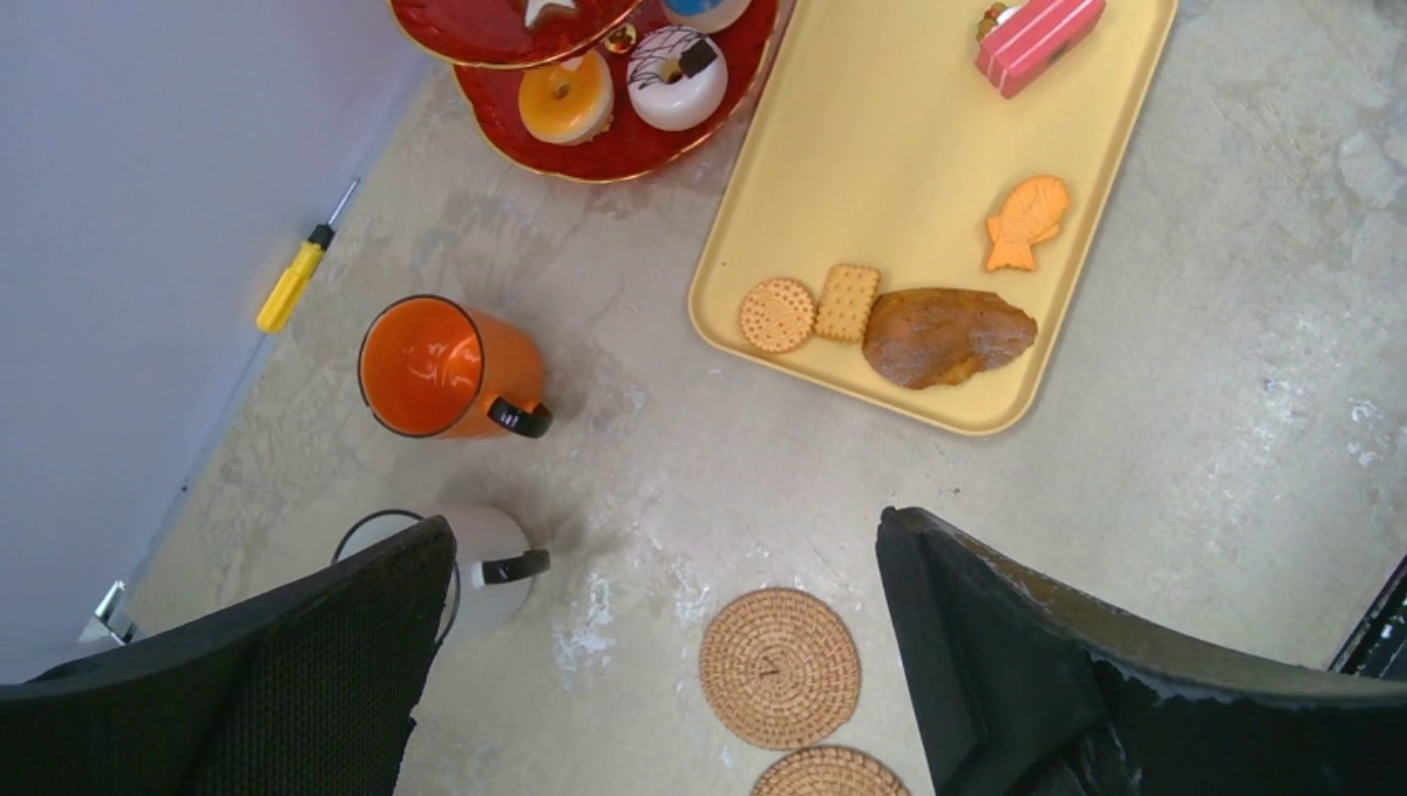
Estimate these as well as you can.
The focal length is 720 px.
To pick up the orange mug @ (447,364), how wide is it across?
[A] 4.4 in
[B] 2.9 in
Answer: [A]
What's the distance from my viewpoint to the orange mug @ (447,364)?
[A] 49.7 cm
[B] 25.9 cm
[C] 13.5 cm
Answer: [A]
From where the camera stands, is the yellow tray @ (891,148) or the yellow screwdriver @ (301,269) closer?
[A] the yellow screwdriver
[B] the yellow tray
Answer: [B]
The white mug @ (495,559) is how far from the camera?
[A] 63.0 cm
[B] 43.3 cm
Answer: [B]
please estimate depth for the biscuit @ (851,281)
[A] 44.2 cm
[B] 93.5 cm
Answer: [A]
